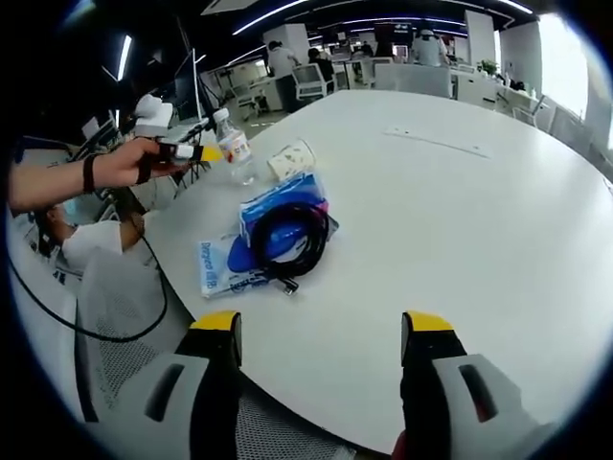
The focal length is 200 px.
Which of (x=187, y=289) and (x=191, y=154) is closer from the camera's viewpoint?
(x=187, y=289)

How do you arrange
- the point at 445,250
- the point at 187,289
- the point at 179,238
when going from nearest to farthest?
the point at 445,250 → the point at 187,289 → the point at 179,238

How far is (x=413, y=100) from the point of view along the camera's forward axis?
69.4 centimetres

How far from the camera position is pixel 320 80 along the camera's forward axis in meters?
2.322

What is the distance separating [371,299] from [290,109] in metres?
3.943

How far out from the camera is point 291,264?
0.779 feet

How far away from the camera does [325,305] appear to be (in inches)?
8.53

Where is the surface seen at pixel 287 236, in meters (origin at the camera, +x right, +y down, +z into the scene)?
(-0.040, 0.017, 0.281)

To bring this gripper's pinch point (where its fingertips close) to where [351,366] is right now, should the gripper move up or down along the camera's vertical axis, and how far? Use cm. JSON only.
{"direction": "down", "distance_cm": 8.6}

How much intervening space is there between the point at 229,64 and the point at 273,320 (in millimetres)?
5682

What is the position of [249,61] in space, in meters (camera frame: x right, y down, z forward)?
(-1.613, -3.928, 3.518)

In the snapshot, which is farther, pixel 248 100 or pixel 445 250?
pixel 248 100

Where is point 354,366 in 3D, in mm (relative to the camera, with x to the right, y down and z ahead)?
(38, 142, 162)

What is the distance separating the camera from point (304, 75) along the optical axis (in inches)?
93.19

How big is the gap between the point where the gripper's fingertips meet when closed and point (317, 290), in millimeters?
107

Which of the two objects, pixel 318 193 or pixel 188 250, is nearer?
pixel 318 193

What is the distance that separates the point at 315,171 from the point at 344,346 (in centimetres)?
33.1

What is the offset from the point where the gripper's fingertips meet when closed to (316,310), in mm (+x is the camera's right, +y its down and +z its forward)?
(-11, 43, 86)

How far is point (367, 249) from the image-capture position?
25.6 centimetres

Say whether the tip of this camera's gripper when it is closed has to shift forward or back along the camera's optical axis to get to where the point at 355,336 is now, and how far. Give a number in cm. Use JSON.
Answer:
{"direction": "forward", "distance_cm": 5.6}

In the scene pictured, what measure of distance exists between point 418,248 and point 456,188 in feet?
0.528

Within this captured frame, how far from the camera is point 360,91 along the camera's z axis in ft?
3.000

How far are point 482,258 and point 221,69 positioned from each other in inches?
228.51

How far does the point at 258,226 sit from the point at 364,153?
0.285 m

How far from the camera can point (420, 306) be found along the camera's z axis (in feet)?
0.616

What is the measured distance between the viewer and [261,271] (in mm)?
253

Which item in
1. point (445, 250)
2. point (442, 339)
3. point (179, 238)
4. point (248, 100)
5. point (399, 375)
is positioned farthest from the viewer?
point (248, 100)
